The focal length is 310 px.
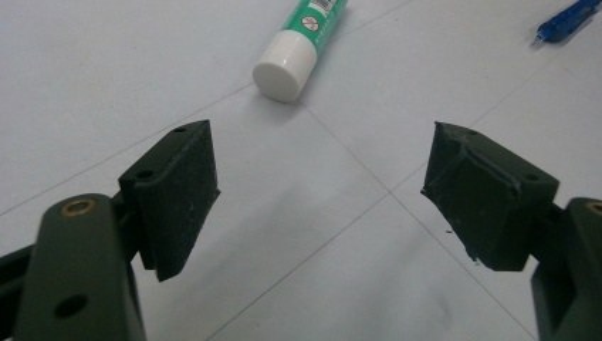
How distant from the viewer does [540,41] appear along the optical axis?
19.5 cm

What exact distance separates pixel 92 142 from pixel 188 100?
0.163 ft

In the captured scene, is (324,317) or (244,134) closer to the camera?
(324,317)

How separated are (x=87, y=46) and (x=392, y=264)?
0.670 ft

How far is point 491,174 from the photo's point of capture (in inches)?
2.95

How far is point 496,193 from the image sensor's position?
74mm

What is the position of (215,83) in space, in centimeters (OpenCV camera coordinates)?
(-4.7, -4.8, 16.9)

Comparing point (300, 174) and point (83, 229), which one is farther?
point (300, 174)

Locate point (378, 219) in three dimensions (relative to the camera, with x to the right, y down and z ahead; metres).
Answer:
(0.034, 0.021, 0.135)

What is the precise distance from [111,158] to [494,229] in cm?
15.5

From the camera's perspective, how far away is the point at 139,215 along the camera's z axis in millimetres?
73

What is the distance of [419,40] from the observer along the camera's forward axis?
0.191m

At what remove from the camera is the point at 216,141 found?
0.496ft

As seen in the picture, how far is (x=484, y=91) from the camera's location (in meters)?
0.173

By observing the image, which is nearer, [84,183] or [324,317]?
[324,317]

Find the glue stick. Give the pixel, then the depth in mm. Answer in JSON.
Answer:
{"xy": [301, 39], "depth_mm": 153}

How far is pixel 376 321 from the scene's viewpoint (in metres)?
0.115

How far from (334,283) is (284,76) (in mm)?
96
